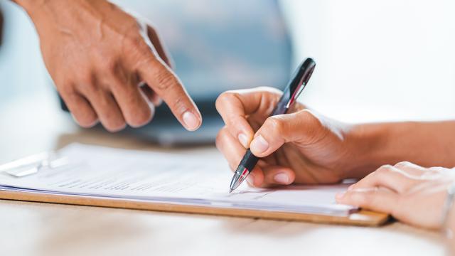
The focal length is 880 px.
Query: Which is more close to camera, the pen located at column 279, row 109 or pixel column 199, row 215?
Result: Pixel column 199, row 215, by the look of it.
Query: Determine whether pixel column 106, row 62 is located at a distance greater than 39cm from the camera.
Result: yes
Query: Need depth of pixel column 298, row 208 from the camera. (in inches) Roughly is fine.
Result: I'd estimate 25in.
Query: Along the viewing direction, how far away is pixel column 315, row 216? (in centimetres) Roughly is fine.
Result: I'd estimate 63cm.
